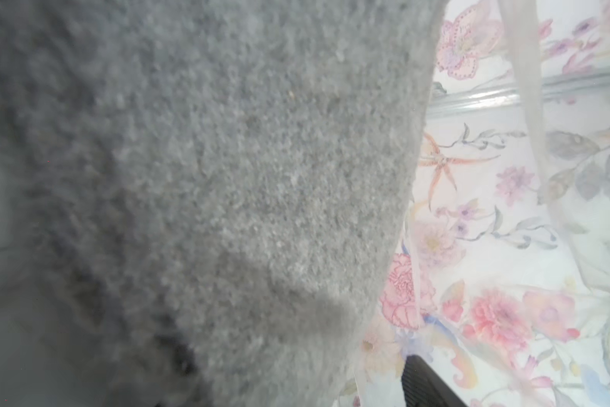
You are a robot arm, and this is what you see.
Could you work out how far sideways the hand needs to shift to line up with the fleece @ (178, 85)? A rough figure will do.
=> 3 centimetres to the left.
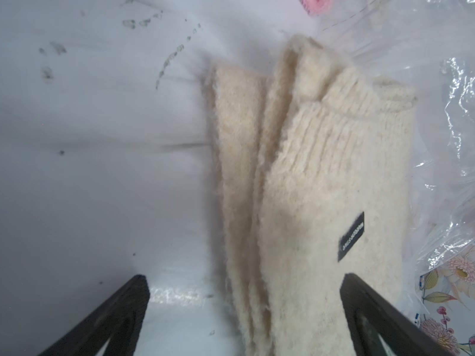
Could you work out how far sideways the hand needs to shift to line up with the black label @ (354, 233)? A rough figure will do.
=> 9 centimetres to the right.
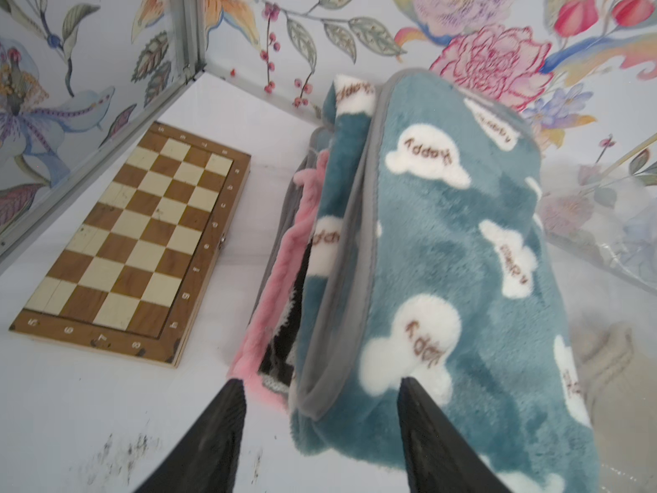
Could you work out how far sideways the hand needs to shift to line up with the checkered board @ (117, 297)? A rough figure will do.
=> 18 centimetres to the left.
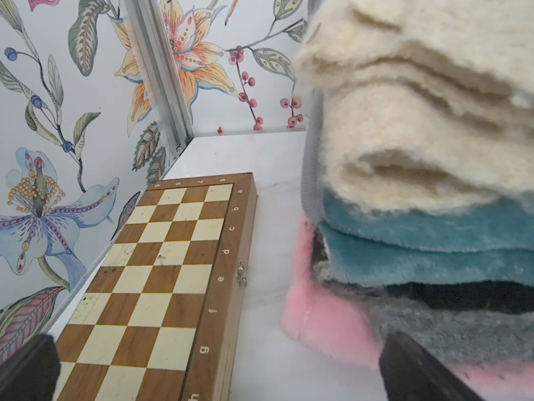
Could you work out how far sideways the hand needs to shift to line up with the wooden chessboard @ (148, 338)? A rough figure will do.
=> 5 centimetres to the left.
